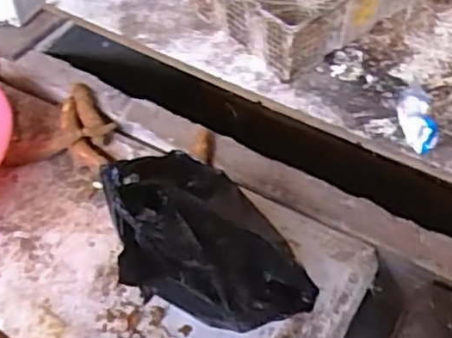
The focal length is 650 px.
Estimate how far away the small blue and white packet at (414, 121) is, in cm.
115.4
